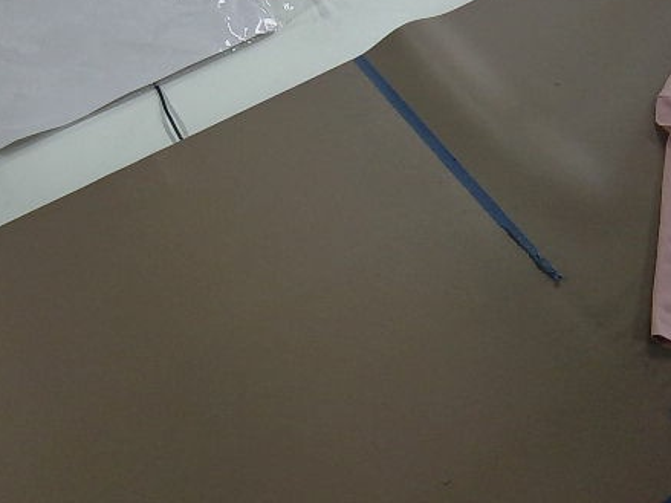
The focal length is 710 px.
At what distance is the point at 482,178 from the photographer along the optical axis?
1.779 feet

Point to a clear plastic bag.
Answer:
(107, 8)

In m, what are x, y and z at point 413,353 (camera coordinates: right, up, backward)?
(0.051, -0.068, -0.475)

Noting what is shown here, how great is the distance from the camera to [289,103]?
1.903 feet

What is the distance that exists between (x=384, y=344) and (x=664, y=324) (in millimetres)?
185

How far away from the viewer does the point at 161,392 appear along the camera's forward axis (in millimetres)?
464

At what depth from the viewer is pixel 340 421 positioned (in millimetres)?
455

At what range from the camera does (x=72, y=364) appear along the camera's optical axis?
47.3 centimetres

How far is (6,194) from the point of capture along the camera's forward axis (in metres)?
0.658

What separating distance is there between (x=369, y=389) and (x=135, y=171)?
0.813ft

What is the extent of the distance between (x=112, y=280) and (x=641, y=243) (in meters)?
0.377

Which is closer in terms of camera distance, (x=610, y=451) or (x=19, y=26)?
(x=610, y=451)

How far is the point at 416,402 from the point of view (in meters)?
0.460

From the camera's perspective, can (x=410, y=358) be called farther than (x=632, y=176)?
No

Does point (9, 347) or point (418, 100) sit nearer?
point (9, 347)

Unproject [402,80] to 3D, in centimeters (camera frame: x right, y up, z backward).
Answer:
(5.6, 14.3, -59.0)

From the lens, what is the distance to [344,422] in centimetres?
45.4

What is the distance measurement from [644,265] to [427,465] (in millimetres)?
211
